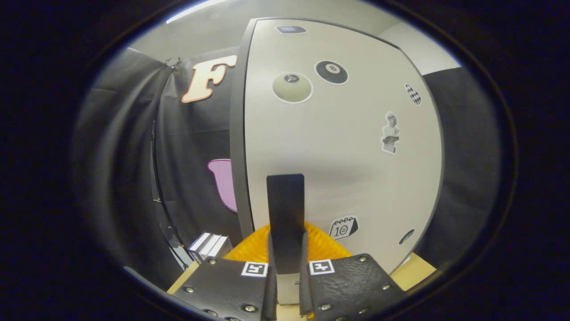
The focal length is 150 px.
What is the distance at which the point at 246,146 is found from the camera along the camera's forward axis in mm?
138

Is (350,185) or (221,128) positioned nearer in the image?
(350,185)

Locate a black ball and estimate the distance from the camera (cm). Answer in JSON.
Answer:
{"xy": [331, 71], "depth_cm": 13.9}

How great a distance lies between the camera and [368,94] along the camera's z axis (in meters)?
0.14

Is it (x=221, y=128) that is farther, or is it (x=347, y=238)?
(x=221, y=128)

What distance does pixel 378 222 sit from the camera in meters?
0.17

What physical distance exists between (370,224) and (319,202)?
9.2cm

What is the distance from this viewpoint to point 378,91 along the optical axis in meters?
0.14

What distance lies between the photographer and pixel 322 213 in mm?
153

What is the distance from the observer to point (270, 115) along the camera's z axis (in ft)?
0.45

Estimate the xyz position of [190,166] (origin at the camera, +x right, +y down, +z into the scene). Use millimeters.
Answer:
(-455, -1, 566)

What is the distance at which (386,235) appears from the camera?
0.562 feet

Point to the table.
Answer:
[412, 273]

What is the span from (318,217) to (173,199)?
749mm

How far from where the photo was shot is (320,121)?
0.468ft

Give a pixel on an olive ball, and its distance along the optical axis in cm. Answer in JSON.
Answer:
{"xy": [292, 87], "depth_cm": 13.7}

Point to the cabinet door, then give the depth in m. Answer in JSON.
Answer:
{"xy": [338, 169], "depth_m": 0.149}

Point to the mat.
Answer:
(323, 246)

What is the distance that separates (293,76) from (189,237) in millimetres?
921

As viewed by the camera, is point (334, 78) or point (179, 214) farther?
point (179, 214)

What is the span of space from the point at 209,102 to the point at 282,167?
2.065 ft

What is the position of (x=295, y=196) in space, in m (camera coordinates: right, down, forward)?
(0.006, 0.028, 0.118)
